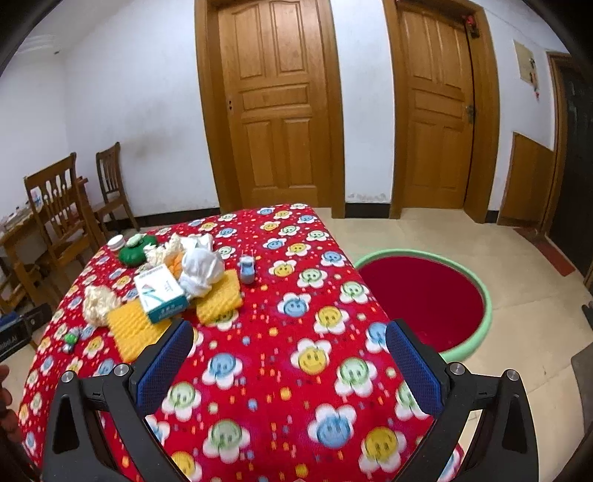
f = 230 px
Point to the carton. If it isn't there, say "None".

(159, 289)

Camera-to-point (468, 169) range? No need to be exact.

5 feet

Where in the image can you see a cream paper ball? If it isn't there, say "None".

(99, 302)

